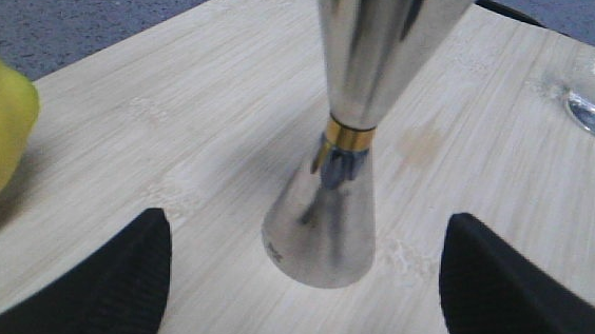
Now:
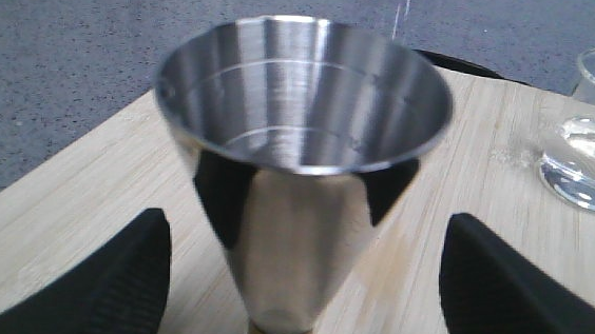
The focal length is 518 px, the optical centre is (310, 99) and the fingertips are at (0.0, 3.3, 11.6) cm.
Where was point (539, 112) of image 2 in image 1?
[574, 58]
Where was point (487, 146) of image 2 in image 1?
[522, 77]
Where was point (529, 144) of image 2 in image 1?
[560, 82]
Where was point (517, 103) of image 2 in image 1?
[555, 49]
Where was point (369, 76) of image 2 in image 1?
out of view
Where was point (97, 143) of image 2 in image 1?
[187, 23]
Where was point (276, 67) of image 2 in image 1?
out of view
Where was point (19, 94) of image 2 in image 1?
out of view
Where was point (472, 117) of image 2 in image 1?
[512, 54]
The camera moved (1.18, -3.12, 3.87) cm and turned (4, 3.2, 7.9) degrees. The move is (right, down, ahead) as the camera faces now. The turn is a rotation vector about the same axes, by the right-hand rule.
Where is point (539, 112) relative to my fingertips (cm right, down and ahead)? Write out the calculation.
Match in image 1: (574, 58)
Lens distortion: small
Without the rotation = (574, 58) rotated by (-4, -3.2, -7.9) degrees = (532, 62)
Shift in y = 62 - 112 = -50 px
Pixels from centre = 62 - 99 = -37 px
Depth = (focal length · move down - pixels from centre · move ahead) / shift = (518 · (-3.12) - (-37) · 3.87) / (-50) = (-1616.16 - (-143.19)) / (-50) = -1472.97 / (-50) = 29.5 cm
Right of the camera ≈ 12.9 cm
Down from the camera ≈ 0.7 cm
From the fingertips = (right, down, depth) - fingertips = (12.9, 0.7, 29.5) - (0.0, 3.3, 11.6) = (12.9, -2.6, 17.9) cm
If I closed now, would that point be between the fingertips? no
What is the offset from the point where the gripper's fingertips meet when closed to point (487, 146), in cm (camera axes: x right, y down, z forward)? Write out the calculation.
Match in image 1: (522, 77)
Lens distortion: small
Without the rotation = (522, 77) rotated by (-4, -3.2, -7.9) degrees = (486, 87)
Shift in y = 87 - 146 = -59 px
Pixels from centre = 87 - 99 = -12 px
Depth = (focal length · move down - pixels from centre · move ahead) / shift = (518 · (-3.12) - (-12) · 3.87) / (-59) = (-1616.16 - (-46.44)) / (-59) = -1569.72 / (-59) = 26.6 cm
Right of the camera = (x - centre x) · depth / focal length = (487 - 310) · 26.6 / 518 = 9.1 cm
Down from the camera = (y - centre y) · depth / focal length = (146 - 99) · 26.6 / 518 = 2.4 cm
From the fingertips = (right, down, depth) - fingertips = (9.1, 2.4, 26.6) - (0.0, 3.3, 11.6) = (9.1, -0.9, 15.0) cm
If I closed now, would that point be between the fingertips? no
